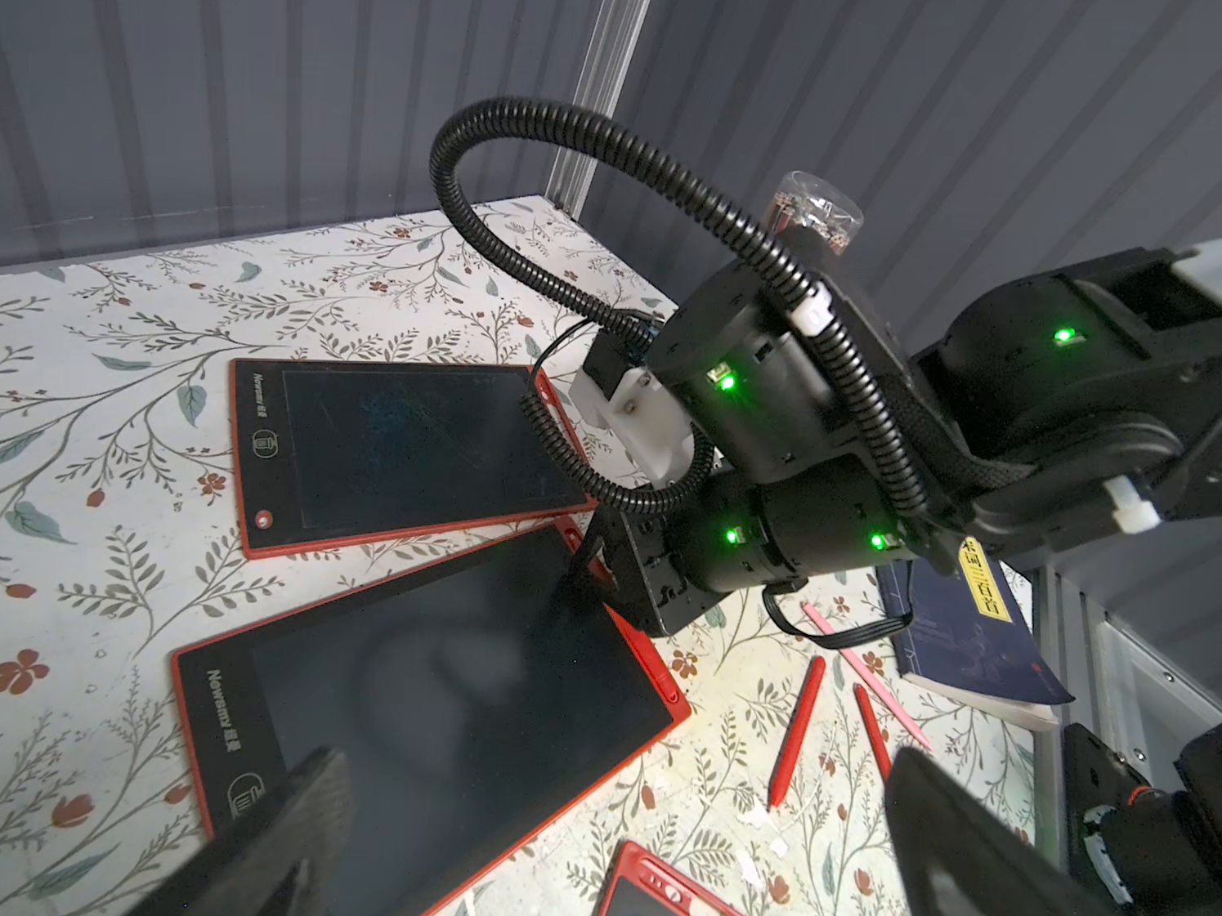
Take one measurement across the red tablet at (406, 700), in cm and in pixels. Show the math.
Actual size ≈ 14.3 cm
Endpoints: (337, 598), (508, 853)
Size in the image = √((508 - 337)² + (853 - 598)²) = 307 px
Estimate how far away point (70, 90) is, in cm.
33.1
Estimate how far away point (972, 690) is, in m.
0.410
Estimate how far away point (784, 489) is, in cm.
21.7
